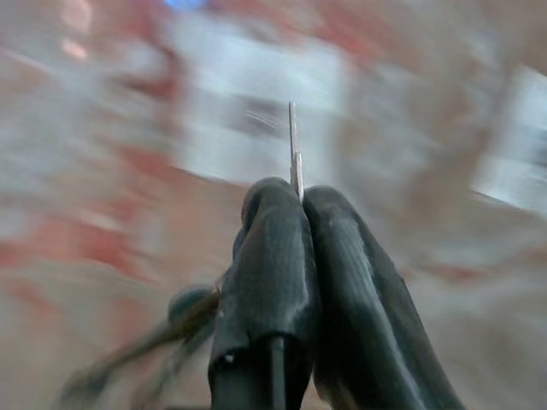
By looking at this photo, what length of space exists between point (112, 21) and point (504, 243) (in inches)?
13.61

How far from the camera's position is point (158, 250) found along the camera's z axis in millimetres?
264

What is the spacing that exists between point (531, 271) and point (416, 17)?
237mm

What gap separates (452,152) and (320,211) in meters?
0.236

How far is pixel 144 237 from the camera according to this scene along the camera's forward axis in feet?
0.855

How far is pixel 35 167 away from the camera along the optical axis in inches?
9.58

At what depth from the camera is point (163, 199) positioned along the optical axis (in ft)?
0.835

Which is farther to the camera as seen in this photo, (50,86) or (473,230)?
(473,230)

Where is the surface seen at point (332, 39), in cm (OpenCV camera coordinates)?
(4.3, -11.1, 23.7)

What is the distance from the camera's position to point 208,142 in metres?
0.246

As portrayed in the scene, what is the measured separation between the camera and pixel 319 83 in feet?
0.797

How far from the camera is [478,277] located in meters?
0.295

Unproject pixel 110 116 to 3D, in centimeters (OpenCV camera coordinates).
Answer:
(-11.1, -5.8, 23.8)

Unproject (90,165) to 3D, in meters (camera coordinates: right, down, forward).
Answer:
(-0.128, -0.025, 0.245)

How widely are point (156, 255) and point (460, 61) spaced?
0.269 meters

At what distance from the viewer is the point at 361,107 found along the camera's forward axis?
0.821 feet

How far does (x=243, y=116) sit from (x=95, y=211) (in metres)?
0.129

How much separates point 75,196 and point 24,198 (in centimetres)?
3.6

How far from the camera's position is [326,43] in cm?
23.8

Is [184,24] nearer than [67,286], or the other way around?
[184,24]
